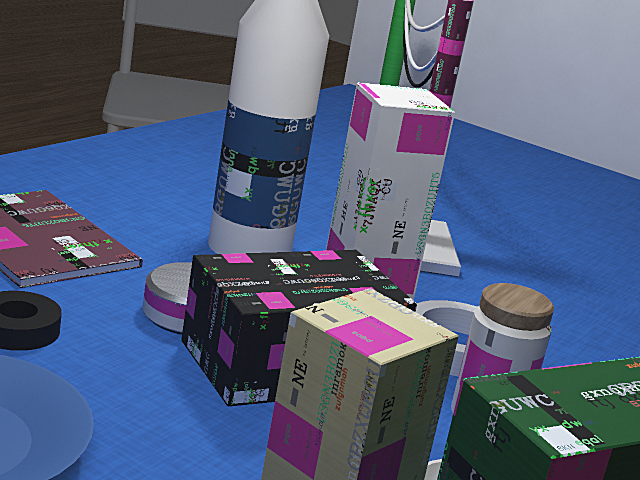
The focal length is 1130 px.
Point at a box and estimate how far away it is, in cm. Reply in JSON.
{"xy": [391, 178], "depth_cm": 101.1}
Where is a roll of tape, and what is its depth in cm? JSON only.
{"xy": [28, 320], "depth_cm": 91.1}
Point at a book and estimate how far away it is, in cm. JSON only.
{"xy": [54, 242], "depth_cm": 108.4}
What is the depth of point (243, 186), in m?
1.110
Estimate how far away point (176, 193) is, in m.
1.289
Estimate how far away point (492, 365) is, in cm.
87.5
